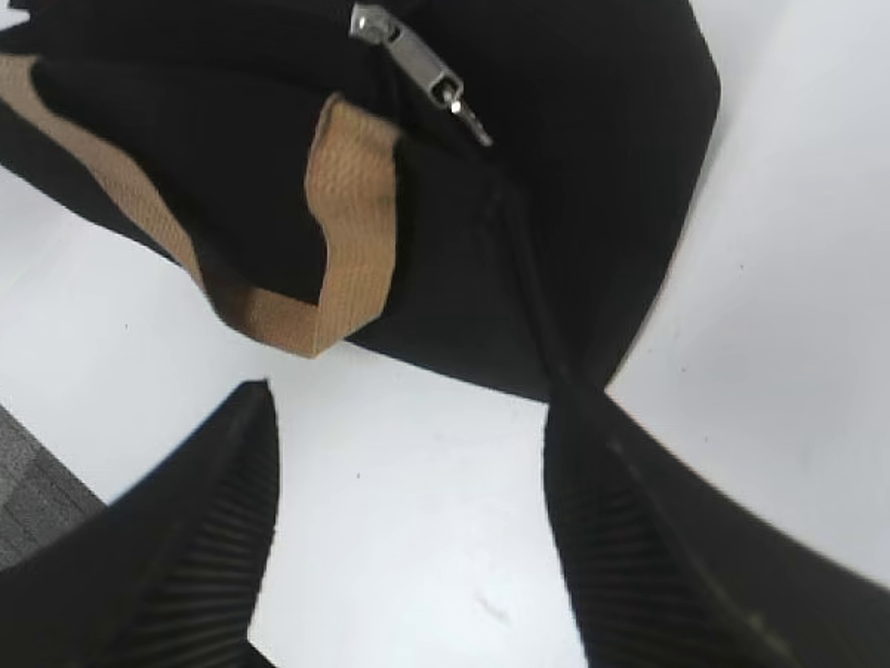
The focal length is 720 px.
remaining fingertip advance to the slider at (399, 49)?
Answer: I'd say 9.8 cm.
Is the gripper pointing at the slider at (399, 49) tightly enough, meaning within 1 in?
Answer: No.
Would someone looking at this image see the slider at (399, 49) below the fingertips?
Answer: No.
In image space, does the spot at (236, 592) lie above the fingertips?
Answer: No.
